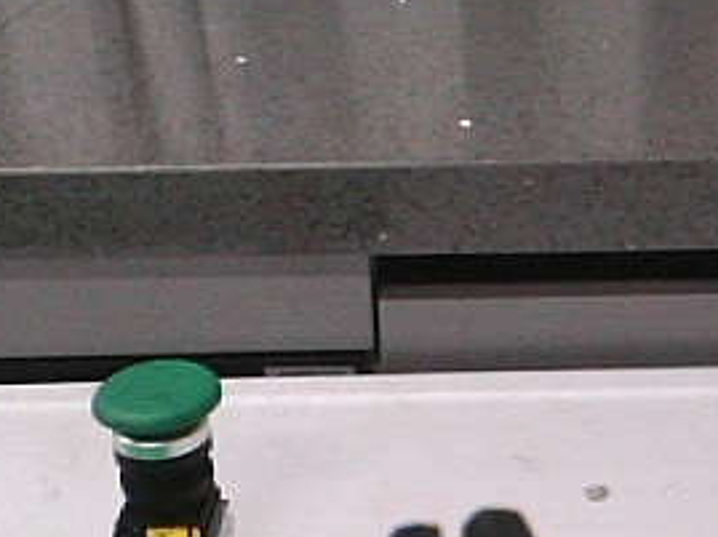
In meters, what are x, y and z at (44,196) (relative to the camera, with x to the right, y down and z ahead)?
(-0.124, -0.029, 0.531)

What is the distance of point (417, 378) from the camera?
559mm

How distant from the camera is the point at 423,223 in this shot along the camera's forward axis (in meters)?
0.53

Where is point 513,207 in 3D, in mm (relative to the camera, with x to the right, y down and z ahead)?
(62, -24, 519)

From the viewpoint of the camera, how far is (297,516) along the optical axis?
1.551 ft

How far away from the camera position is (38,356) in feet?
1.90

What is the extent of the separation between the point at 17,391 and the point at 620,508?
0.26m

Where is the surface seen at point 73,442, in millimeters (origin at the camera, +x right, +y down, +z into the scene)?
(-112, 68, 529)

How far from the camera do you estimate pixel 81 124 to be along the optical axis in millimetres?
585

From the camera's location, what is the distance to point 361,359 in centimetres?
57.2

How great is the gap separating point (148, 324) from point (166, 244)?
0.154ft

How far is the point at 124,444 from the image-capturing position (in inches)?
15.60

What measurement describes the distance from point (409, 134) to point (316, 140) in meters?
0.04

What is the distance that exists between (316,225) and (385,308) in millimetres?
54

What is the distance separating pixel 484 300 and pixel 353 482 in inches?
4.20

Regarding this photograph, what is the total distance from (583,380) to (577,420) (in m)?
0.03

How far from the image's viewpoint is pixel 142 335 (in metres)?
0.57

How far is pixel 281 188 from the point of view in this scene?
0.52 meters
